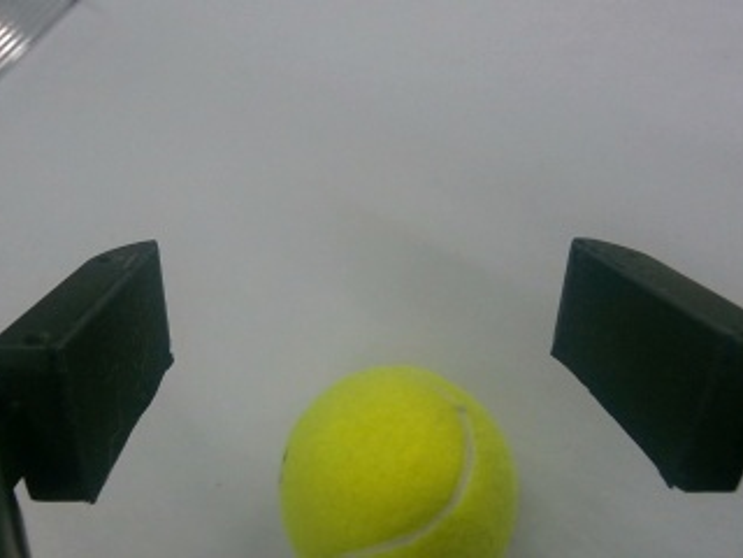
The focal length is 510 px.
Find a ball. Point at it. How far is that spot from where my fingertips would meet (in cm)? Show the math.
Where the fingertips would meet: at (366, 308), depth ≈ 11.2 cm
Ball: at (400, 463), depth ≈ 11.9 cm
Forward = object depth - fingertip depth = 11.9 - 11.2 = 0.7 cm
Right of the fingertips ≈ 0.9 cm
Down from the fingertips ≈ 3.7 cm
Straight-line distance = √(forward² + right² + down²) = √(0.7² + 0.9² + 3.7²) = 3.9 cm
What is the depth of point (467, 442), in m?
0.124
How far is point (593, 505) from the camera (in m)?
0.160
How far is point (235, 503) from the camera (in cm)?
18.6
